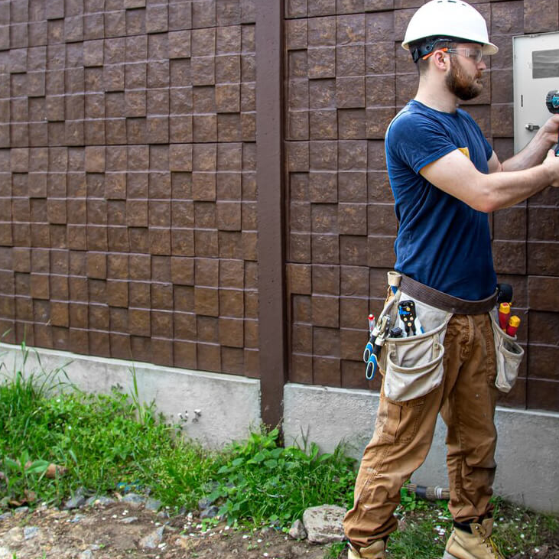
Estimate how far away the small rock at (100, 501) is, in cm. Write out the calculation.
Edge pixels: (87, 501), (114, 501)
True size ≈ 13.3 cm
Apparent size = 114 - 87 = 27 px
Focal length ≈ 820 px
Depth = focal length · true size / apparent size = 820 · 13.3 / 27 = 403.9 cm
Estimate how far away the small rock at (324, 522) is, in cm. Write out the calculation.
Edge pixels: (301, 519), (344, 519)
True size ≈ 18.2 cm
Apparent size = 344 - 301 = 43 px
Depth = focal length · true size / apparent size = 820 · 18.2 / 43 = 347.1 cm
